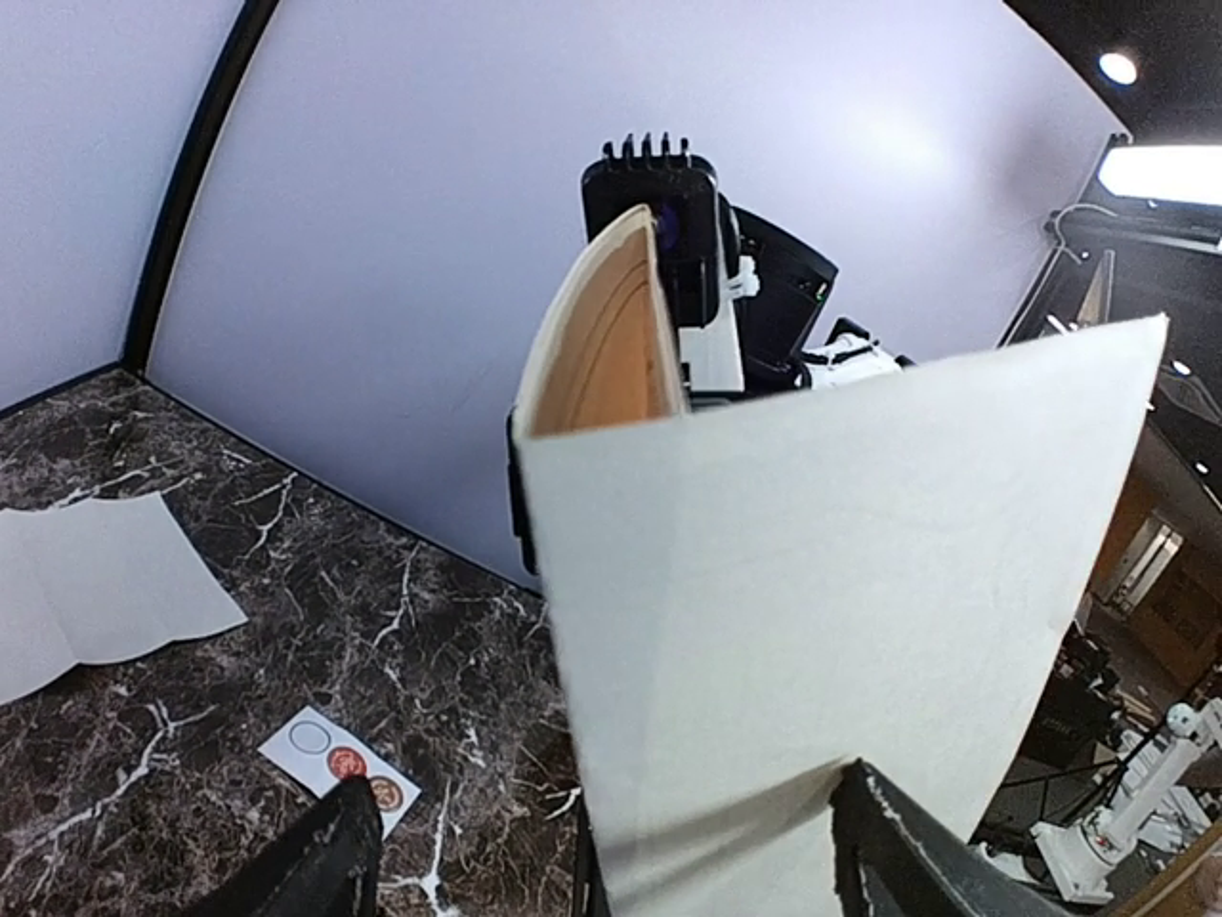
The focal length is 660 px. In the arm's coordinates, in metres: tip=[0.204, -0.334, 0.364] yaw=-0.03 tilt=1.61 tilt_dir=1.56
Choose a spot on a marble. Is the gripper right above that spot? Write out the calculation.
Marble: pixel (138, 801)
Going straight down, the gripper lands at: (610, 808)
Gap right in the image ~ -0.157 m
Gap up in the image ~ 0.144 m
Image right, in the arm's axes = (cos(yaw), sin(yaw)) = (cos(-0.03), sin(-0.03)) = (1.000, -0.030)
Image up, in the arm's axes = (-sin(yaw), cos(yaw)) = (0.030, 1.000)
Move = gap right * image right + gap up * image up = -0.157 * (1.000, -0.030) + 0.144 * (0.030, 1.000) = (-0.153, 0.149) m
Target = tip + move = (0.204, -0.334) + (-0.153, 0.149) = (0.051, -0.185) m
Length of the move = sqrt((-0.153)**2 + 0.149**2) = 0.214 m
Lined up (within 0.02 m)? 0.214 >= 0.02, so no
